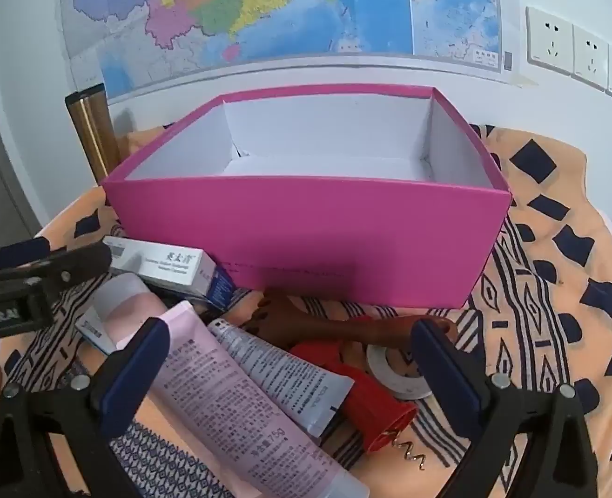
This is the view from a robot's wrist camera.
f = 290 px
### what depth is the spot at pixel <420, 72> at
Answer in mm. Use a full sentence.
The depth of the spot at pixel <420, 72> is 318 millimeters.

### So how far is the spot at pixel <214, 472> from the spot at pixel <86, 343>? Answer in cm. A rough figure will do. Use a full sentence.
Between the spot at pixel <214, 472> and the spot at pixel <86, 343>, the distance is 17 centimeters.

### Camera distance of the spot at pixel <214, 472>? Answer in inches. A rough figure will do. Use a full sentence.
The spot at pixel <214, 472> lies at roughly 4 inches from the camera.

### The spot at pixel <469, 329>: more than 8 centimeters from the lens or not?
yes

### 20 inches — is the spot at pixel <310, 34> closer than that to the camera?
yes

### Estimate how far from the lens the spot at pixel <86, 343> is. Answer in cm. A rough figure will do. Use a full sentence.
In camera coordinates, the spot at pixel <86, 343> has a depth of 19 centimeters.

